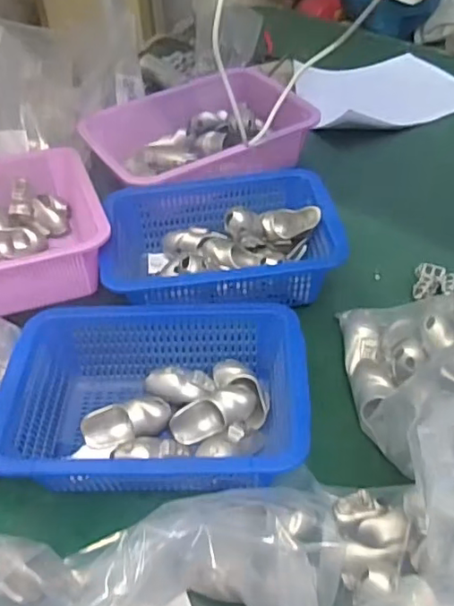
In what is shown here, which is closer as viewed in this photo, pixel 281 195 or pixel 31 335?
pixel 31 335

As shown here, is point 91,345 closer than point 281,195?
Yes

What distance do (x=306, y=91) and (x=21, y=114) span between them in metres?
0.452

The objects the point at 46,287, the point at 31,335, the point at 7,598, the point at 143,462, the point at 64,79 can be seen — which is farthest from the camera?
the point at 64,79

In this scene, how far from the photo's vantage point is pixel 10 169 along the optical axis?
832 millimetres

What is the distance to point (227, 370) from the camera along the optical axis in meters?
0.574

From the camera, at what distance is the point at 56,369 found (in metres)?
0.572

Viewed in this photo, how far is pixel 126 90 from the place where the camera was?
39.21 inches

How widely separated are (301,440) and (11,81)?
63.0cm

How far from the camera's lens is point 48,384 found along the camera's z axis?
55.6 centimetres

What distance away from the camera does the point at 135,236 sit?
740 mm

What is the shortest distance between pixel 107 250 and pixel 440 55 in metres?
0.768

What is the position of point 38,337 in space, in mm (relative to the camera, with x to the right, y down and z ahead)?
(-177, 34, 549)

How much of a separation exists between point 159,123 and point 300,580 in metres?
0.745

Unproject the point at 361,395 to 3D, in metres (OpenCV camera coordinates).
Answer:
(0.128, 0.089, 0.550)

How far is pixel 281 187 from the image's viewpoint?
2.440ft

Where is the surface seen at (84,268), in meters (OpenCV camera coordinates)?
(-0.153, -0.034, 0.642)

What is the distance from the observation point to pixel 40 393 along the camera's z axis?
538 millimetres

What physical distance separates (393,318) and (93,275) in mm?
325

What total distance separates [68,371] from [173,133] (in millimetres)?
480

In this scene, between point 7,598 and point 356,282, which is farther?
point 356,282

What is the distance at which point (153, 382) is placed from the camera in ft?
1.846

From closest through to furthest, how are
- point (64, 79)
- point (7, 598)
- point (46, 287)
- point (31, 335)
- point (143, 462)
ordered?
point (7, 598)
point (143, 462)
point (31, 335)
point (46, 287)
point (64, 79)
